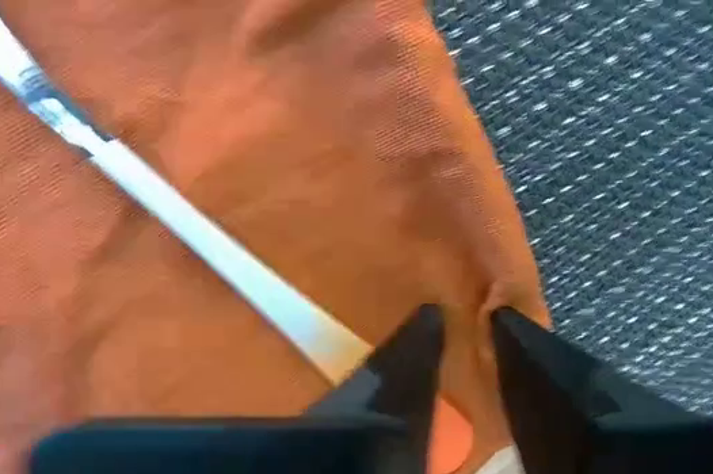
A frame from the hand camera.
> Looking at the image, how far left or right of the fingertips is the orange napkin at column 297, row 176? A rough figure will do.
Just about 0.04 m left.
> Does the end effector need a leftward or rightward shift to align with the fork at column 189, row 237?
Left, I think.
